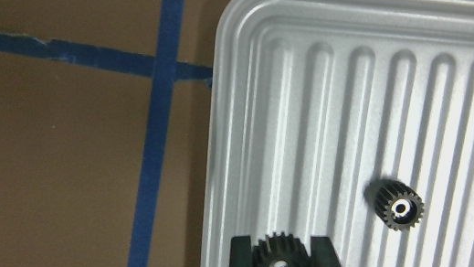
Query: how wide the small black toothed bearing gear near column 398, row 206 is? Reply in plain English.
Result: The physical width of the small black toothed bearing gear near column 398, row 206 comes out to 2.3 centimetres.
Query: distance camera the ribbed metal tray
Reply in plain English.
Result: The ribbed metal tray appears at a camera distance of 20.4 centimetres.
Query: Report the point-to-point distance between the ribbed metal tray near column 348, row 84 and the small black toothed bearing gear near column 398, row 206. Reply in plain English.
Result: The real-world distance between the ribbed metal tray near column 348, row 84 and the small black toothed bearing gear near column 398, row 206 is approximately 6.5 centimetres.
